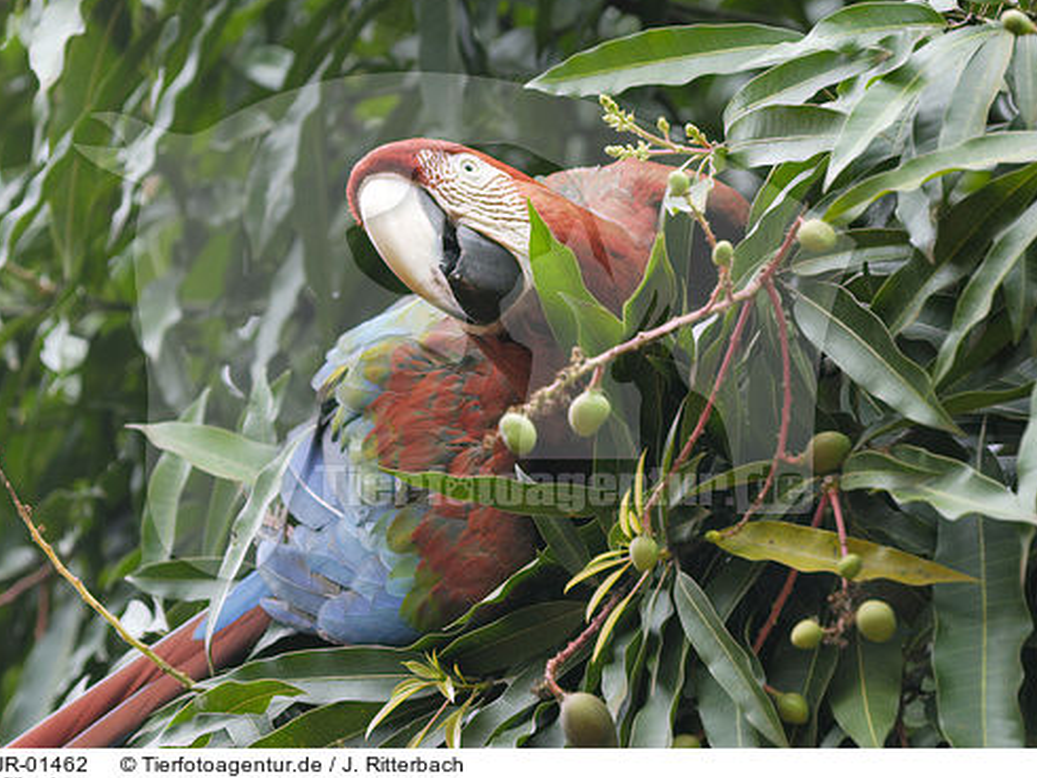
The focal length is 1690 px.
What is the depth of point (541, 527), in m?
1.05
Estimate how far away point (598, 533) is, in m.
1.06
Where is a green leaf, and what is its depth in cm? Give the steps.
Position in the image: (664, 58)
Edge pixels: (529, 83), (799, 34)
Size in pixels = √((799 - 529)² + (83 - 34)²) = 274 px
Actual size ≈ 18.0 cm
Distance = focal length × actual size / size in pixels = 1690 × 18.0 / 274 = 111.0 cm
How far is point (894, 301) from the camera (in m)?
1.03
